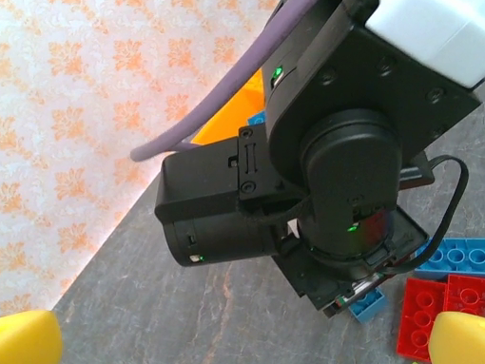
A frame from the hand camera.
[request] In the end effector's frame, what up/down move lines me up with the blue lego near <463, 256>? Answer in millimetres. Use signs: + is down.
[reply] 113
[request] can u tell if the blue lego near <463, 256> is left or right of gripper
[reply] right
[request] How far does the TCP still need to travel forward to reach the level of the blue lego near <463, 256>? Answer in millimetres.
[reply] 190
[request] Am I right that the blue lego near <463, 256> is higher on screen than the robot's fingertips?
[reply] yes
